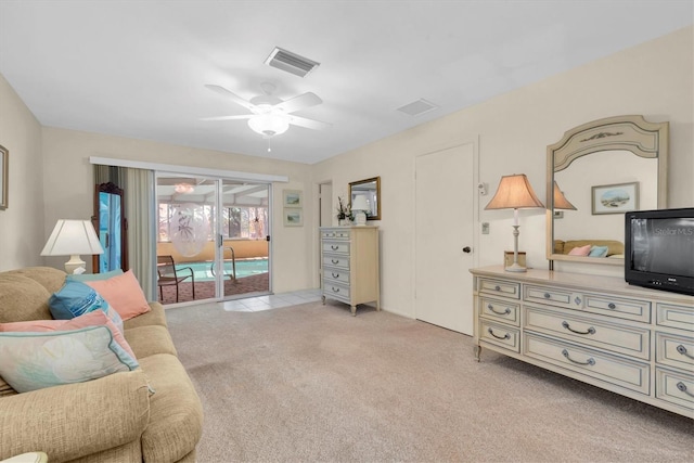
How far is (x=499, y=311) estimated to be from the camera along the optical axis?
237cm

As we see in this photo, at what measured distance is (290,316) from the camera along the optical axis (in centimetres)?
389

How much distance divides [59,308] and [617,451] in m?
2.97

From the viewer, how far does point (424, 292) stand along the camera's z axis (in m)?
3.61

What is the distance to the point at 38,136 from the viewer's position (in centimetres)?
337

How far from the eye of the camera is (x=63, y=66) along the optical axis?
2.26 metres

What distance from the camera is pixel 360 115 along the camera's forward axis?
10.8 feet

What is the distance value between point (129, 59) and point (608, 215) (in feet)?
12.0

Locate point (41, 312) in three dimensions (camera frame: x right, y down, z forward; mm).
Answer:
(-1566, 417, 1534)

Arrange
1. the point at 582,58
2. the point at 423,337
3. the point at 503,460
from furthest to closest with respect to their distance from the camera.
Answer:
the point at 423,337 > the point at 582,58 > the point at 503,460

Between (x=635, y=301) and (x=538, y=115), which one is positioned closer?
(x=635, y=301)

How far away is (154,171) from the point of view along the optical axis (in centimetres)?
416

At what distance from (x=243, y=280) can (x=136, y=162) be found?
2.69 m

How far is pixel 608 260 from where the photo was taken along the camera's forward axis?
215 centimetres

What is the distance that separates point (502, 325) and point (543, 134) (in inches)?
64.8

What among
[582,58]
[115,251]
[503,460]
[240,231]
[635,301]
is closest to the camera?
[503,460]

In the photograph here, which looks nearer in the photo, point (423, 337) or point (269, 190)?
point (423, 337)

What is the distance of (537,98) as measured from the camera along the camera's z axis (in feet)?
8.48

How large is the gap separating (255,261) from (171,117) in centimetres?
268

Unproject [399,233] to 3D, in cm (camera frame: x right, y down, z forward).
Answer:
(70, 3, 398)

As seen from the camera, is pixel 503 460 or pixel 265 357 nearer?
pixel 503 460

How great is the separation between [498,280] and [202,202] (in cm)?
418

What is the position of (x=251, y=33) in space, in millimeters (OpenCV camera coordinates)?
(-607, -1256, 1893)
